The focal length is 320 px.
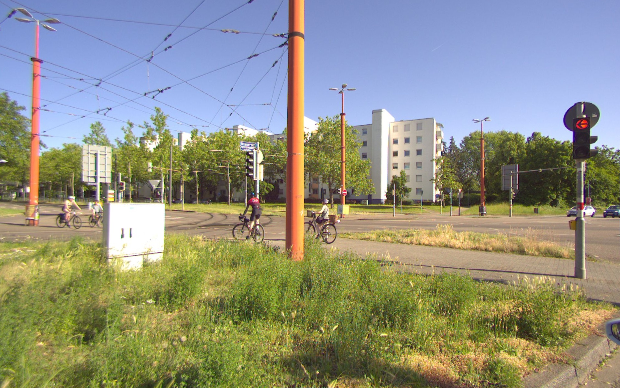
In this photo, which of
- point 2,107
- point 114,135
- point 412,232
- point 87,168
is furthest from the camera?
point 2,107

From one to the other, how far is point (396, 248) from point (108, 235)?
7.52 metres

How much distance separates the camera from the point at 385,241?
39.0ft

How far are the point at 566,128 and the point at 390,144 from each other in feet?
225

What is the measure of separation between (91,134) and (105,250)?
60.8m

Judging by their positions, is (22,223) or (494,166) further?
(494,166)

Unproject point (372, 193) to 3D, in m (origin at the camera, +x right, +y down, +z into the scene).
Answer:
(13.52, -0.61, 71.07)

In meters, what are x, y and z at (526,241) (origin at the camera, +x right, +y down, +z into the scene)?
(6.72, 1.36, 9.98)

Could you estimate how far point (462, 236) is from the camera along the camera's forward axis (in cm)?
1129

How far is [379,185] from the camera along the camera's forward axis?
7051 centimetres

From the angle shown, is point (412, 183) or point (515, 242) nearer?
point (515, 242)

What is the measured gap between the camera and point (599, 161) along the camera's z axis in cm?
7005

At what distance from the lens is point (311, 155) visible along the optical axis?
53234 millimetres

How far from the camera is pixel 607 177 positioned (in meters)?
59.6

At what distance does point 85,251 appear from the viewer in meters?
6.15

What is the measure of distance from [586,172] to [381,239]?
2509 inches

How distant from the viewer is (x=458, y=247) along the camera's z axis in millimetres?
10413

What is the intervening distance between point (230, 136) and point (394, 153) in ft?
125

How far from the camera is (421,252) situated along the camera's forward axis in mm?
9235

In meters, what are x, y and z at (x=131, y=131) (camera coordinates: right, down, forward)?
(-29.76, -10.23, 52.23)

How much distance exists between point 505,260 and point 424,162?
65659mm

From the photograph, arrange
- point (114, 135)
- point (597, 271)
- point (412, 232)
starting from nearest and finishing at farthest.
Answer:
point (597, 271)
point (412, 232)
point (114, 135)

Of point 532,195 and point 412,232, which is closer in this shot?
point 412,232
